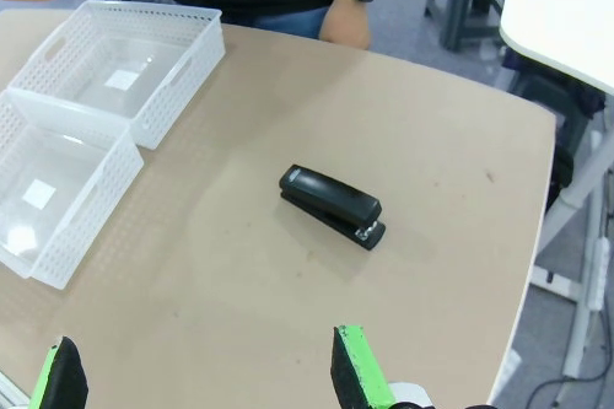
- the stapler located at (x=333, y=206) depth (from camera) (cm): 42.8
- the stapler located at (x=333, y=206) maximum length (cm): 11.8
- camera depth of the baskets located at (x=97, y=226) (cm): 52.1
